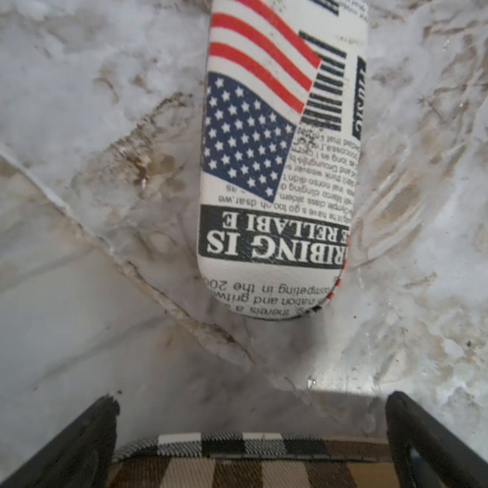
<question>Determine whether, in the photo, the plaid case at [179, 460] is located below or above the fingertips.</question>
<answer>Below</answer>
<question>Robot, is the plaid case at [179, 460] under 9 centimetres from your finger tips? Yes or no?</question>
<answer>Yes</answer>
